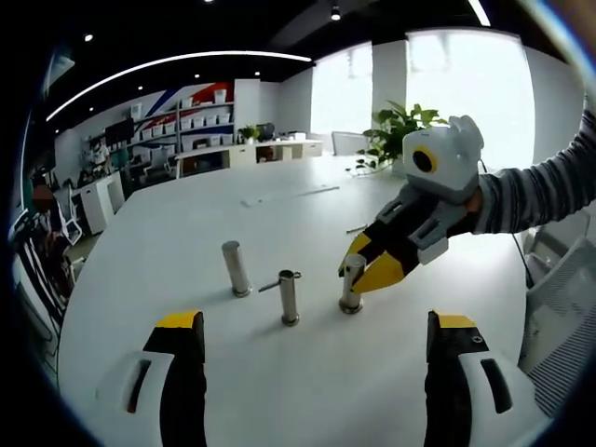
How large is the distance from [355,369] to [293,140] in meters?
3.73

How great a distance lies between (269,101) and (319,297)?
5.62 m

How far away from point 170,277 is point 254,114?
207.55 inches

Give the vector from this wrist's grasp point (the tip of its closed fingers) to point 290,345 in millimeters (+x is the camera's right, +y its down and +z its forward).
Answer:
(-23, 50, 43)

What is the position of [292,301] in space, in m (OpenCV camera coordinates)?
(-0.016, 0.065, 0.167)

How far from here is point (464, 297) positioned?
0.20 metres

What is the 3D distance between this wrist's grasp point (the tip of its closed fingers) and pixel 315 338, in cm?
6.9

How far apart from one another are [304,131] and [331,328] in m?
4.67

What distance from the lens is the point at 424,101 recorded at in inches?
74.40

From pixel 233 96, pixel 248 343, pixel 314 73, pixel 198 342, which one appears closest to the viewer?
pixel 198 342

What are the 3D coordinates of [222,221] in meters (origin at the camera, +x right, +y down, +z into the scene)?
(-0.185, -0.014, 0.384)

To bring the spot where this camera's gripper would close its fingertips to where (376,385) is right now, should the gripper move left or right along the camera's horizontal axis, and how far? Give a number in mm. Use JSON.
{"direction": "right", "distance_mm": 51}

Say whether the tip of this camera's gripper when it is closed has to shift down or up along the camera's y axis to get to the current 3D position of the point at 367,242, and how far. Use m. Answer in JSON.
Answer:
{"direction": "up", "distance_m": 0.044}

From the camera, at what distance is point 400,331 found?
0.547ft

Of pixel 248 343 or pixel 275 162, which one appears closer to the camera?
pixel 248 343

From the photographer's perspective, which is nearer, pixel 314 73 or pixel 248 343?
pixel 248 343

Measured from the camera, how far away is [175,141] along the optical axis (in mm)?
3447

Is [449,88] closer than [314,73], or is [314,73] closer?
[449,88]

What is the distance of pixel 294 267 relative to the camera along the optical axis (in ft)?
0.86

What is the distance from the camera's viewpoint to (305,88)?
3.77 meters

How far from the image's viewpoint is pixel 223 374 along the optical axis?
12.2 cm

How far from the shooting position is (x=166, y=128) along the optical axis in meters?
3.19

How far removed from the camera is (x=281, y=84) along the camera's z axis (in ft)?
14.55

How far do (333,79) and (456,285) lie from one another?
4123 millimetres

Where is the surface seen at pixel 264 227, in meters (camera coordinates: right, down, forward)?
(-0.086, 0.000, 0.363)

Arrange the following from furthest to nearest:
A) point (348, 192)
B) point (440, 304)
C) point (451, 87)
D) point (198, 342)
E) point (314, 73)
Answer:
point (314, 73) → point (451, 87) → point (348, 192) → point (440, 304) → point (198, 342)

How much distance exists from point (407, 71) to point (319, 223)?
283.0cm
